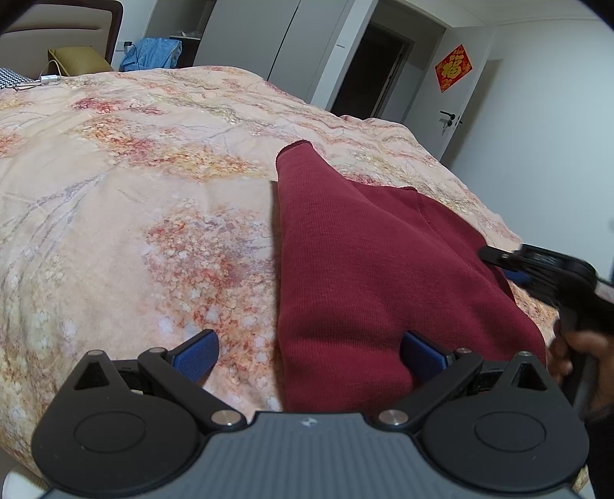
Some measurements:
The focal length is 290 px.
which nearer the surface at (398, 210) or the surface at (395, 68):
surface at (398, 210)
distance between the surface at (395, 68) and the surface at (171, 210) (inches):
179.7
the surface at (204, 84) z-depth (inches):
38.7
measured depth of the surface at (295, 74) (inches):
92.8
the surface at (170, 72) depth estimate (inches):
40.4
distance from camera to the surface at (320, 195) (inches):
7.7
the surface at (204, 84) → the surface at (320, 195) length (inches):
46.1
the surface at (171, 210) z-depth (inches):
8.1
